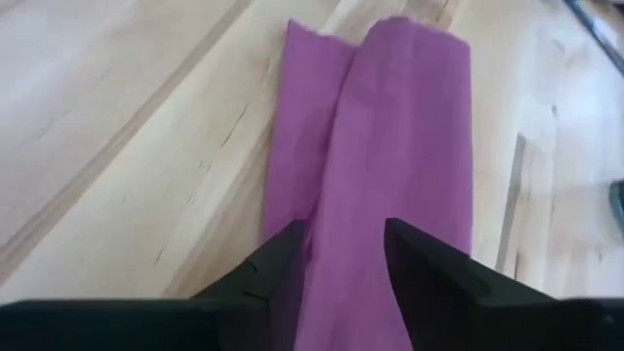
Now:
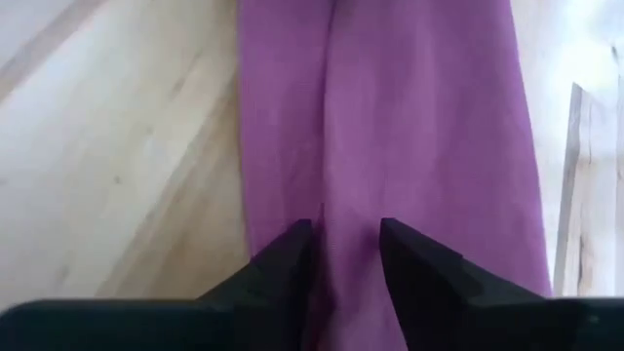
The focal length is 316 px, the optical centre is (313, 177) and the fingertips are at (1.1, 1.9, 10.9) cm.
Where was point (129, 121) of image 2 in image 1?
[197, 160]
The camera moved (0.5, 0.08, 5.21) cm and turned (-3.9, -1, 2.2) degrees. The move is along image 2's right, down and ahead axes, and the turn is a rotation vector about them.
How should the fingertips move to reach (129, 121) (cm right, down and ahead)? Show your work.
In image 1: (197, 160)
Lens distortion: small
Corrected for the turn = (197, 160) rotated by (3.9, 1, -2.2) degrees = (202, 143)
Parallax in x = 202 - 129 = 73 px
Pixels from centre = 202 - 313 = -111 px
Depth = (focal length · move right - pixels from centre · move ahead) / parallax = (316 · 0.5 - (-111) · 5.21) / 73 = (158 - (-578.31)) / 73 = 736.31 / 73 = 10.1 cm
Right of the camera = (x - centre x) · depth / focal length = (129 - 313) · 10.1 / 316 = -5.9 cm
Down from the camera = (y - centre y) · depth / focal length = (121 - 177) · 10.1 / 316 = -1.8 cm
From the fingertips = (right, down, depth) - fingertips = (-5.9, -1.8, 10.1) - (1.1, 1.9, 10.9) = (-7.0, -3.7, -0.8) cm
Would closing now pinch that exact spot? no
